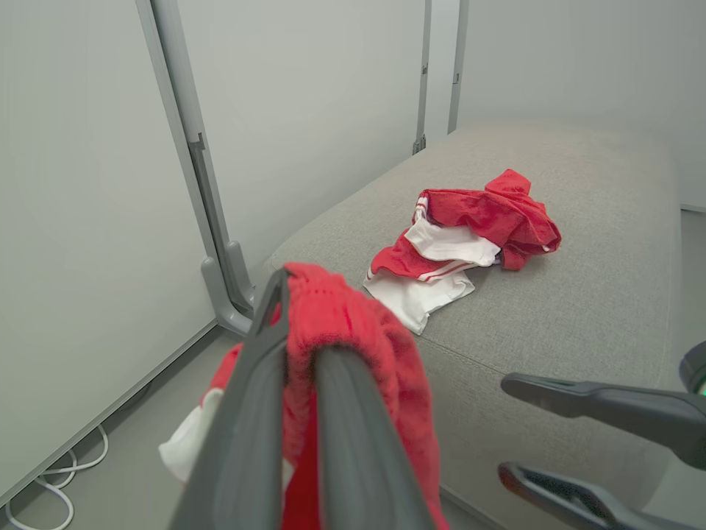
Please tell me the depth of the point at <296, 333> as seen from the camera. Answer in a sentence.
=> From where the picture was taken, the point at <296, 333> is about 7.4 centimetres away.
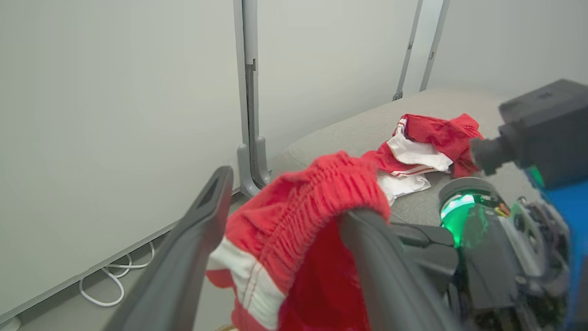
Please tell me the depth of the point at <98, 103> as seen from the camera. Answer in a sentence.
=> From where the picture was taken, the point at <98, 103> is about 48.9 centimetres away.
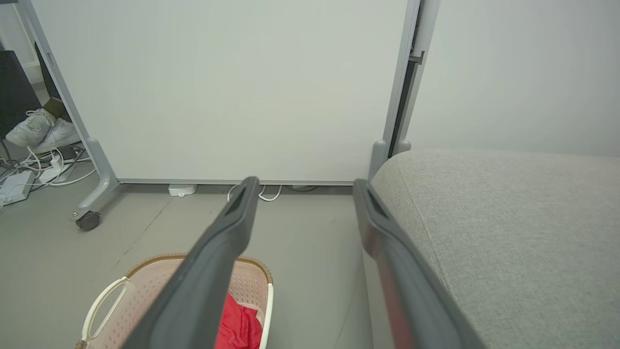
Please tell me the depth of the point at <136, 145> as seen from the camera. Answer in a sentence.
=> From where the picture was taken, the point at <136, 145> is about 77.1 centimetres away.
